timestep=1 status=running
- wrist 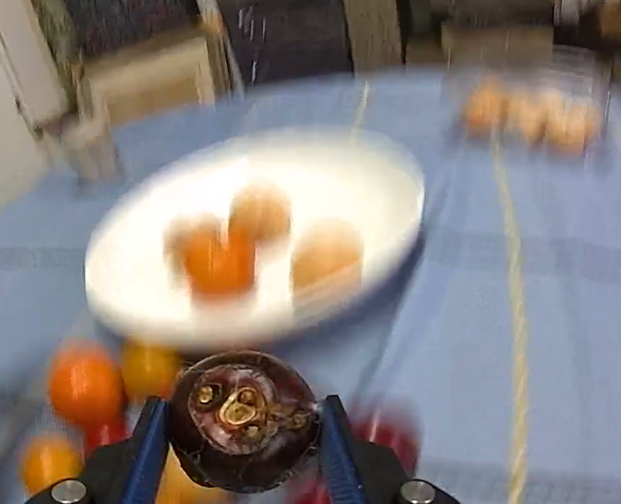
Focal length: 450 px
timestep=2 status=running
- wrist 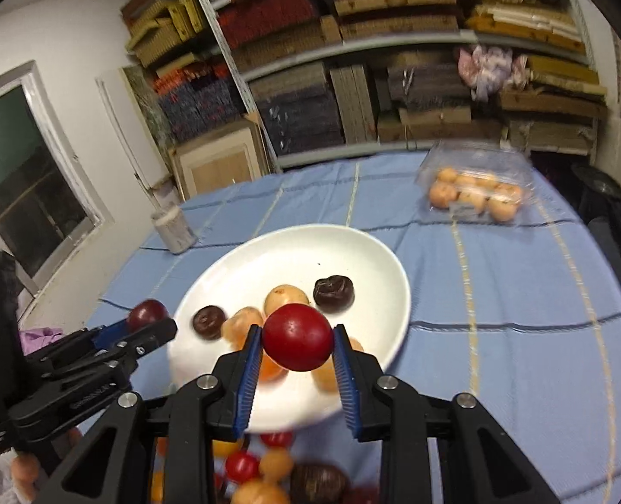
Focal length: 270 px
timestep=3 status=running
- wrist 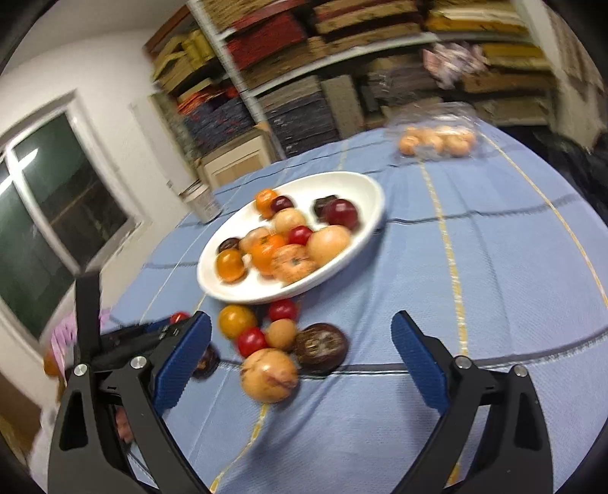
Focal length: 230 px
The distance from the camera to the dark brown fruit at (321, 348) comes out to 6 in.
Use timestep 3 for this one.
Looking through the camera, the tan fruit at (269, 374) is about 6 in away.
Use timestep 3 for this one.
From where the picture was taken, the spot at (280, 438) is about 5 in away.
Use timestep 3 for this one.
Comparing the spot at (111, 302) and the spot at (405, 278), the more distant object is the spot at (111, 302).
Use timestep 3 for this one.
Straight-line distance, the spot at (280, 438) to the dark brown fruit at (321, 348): 3 in.
